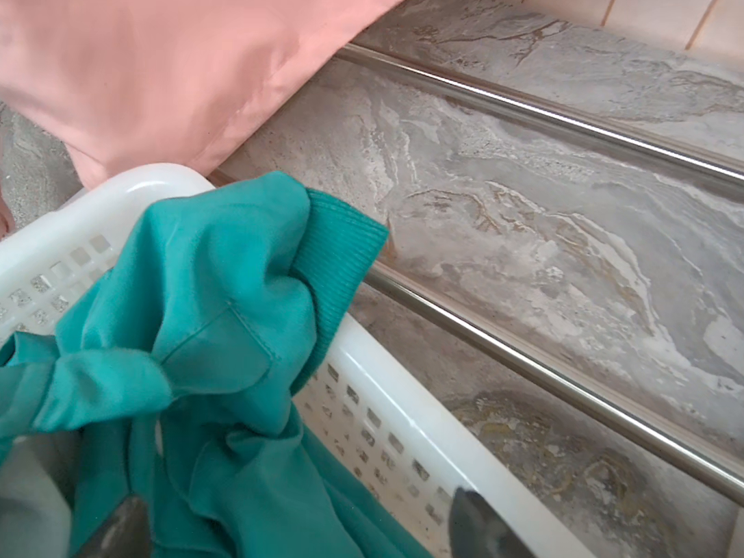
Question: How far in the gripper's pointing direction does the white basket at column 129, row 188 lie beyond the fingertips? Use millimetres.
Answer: Roughly 143mm

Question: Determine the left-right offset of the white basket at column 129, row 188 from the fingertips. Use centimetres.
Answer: Left by 8.4cm

